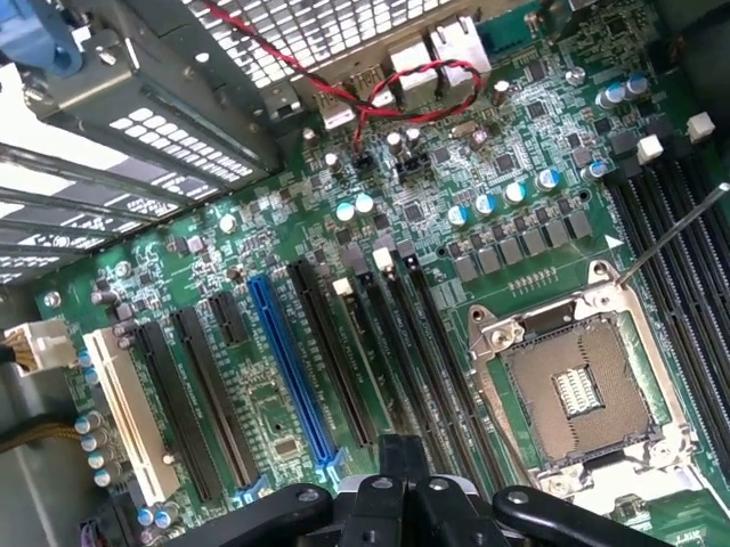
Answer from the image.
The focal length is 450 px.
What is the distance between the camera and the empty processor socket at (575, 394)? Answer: In camera coordinates, the empty processor socket at (575, 394) has a depth of 19.9cm.
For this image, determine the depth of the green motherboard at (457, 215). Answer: Measured from the camera, the green motherboard at (457, 215) is 19.5cm away.
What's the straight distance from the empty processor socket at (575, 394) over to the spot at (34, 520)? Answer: The distance of the empty processor socket at (575, 394) from the spot at (34, 520) is about 24.5cm.
